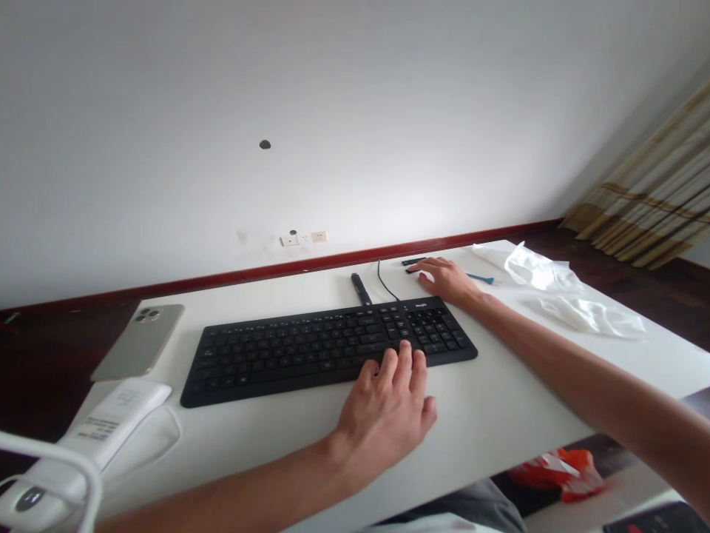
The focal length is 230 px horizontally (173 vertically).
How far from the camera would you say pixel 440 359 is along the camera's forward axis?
0.342 metres

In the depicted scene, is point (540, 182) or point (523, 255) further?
point (540, 182)

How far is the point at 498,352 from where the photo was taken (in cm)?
35.7

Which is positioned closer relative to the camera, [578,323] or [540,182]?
[578,323]

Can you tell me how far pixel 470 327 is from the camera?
387 millimetres

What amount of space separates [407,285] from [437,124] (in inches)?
52.99

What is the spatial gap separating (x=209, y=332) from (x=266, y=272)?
130.4 centimetres

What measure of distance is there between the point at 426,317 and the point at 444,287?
8.7cm

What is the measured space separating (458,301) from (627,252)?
2.122 m

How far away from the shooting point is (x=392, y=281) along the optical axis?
493 mm

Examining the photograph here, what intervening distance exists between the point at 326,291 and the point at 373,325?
0.147 metres

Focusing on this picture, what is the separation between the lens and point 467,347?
36.0cm

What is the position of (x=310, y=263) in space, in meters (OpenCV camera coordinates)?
(-0.331, -0.027, 1.689)

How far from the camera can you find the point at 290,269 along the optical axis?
5.550 ft

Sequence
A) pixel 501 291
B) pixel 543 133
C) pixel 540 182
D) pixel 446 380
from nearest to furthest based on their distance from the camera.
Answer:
pixel 446 380
pixel 501 291
pixel 543 133
pixel 540 182

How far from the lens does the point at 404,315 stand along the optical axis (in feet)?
1.337

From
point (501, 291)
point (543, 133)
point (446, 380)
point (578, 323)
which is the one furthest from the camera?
point (543, 133)

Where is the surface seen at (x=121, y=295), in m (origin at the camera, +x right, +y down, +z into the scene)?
(-1.241, 0.205, 1.200)

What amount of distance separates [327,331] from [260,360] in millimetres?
112

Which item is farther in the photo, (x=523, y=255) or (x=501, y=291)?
(x=523, y=255)

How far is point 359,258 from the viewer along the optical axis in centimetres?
165.6

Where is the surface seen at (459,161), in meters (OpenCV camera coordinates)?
(0.590, -0.783, 1.293)

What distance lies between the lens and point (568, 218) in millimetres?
1835
